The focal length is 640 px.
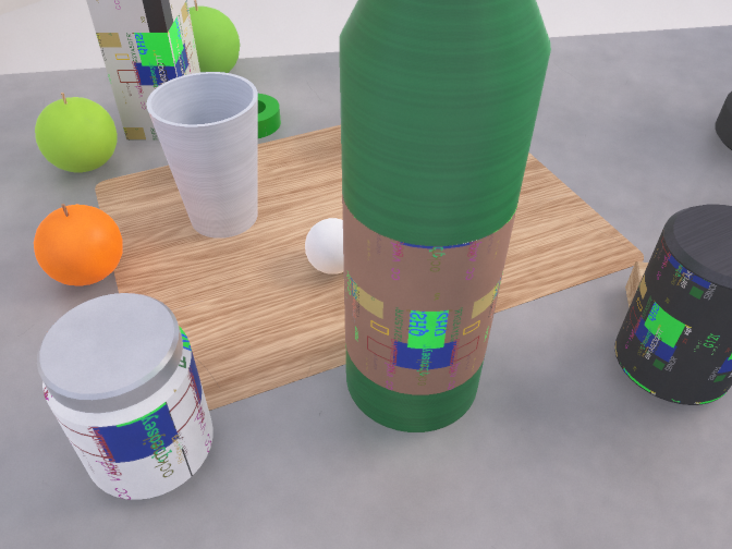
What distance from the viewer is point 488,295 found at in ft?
1.105

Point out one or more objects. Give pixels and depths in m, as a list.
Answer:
- can (707, 302): 0.359 m
- ball (326, 246): 0.474 m
- jar (126, 394): 0.304 m
- cup (210, 149): 0.463 m

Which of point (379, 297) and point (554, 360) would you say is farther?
point (554, 360)

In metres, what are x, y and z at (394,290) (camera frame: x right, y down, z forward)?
(0.014, 0.008, 0.319)

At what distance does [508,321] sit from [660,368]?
0.105m

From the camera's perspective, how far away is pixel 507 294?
49.0cm

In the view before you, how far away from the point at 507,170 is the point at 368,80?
0.237 ft

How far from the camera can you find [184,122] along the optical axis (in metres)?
0.516

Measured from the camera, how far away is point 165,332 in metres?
0.327

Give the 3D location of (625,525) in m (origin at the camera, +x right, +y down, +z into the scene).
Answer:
(0.144, 0.139, 0.363)

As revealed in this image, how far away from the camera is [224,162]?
0.477 m

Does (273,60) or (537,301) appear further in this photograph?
(273,60)

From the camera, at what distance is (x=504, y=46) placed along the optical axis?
24.1 centimetres

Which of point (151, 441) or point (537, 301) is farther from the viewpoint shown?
point (537, 301)

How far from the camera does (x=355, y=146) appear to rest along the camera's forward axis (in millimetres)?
281

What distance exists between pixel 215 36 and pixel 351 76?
479 mm

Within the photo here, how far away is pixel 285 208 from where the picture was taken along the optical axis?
0.563 meters

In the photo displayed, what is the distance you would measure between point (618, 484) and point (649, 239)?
0.234 m
